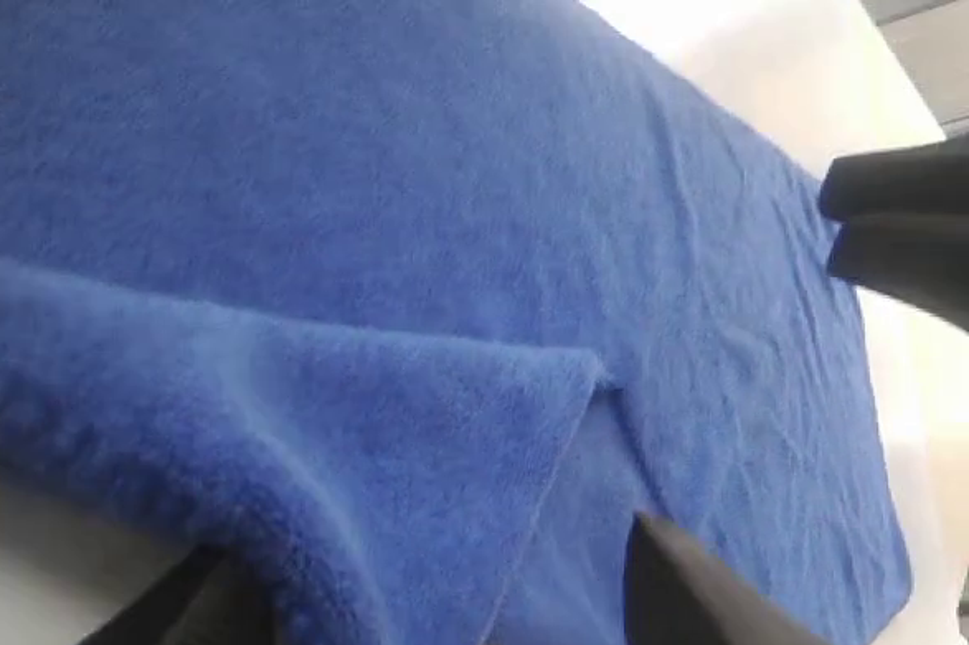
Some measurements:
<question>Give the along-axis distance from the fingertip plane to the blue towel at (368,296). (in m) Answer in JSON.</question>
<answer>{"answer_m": 0.067}</answer>
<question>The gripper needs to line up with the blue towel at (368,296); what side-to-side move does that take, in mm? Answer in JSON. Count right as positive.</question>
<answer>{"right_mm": -16}</answer>
